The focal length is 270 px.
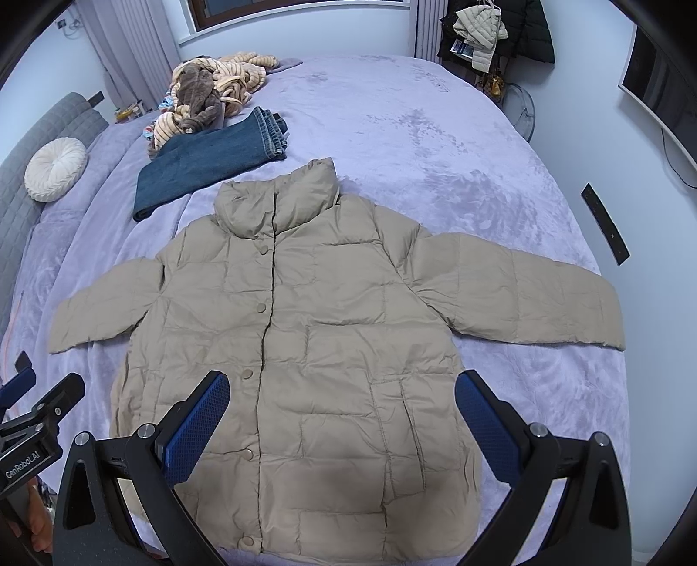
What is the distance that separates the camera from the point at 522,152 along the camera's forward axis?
1.635ft

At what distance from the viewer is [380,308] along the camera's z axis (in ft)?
1.157

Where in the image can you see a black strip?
(605, 224)

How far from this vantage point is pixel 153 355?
348 mm

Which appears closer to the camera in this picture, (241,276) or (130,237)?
(241,276)

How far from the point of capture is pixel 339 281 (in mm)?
378

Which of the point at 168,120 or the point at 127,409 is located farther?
the point at 168,120

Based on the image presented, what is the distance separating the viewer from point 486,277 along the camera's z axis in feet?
1.176

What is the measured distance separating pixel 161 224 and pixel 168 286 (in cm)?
20.5

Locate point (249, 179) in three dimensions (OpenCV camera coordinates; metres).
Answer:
(-0.205, -0.265, 0.535)

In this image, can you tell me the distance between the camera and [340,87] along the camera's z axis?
73.0 cm

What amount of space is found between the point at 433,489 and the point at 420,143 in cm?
68.3

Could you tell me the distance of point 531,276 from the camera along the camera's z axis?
0.355 metres

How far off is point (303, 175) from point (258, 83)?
2.608ft

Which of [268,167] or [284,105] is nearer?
[268,167]

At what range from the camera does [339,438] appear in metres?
0.277

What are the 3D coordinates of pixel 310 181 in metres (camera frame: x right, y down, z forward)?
(-0.050, -0.187, 0.403)

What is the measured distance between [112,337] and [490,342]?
2.058ft
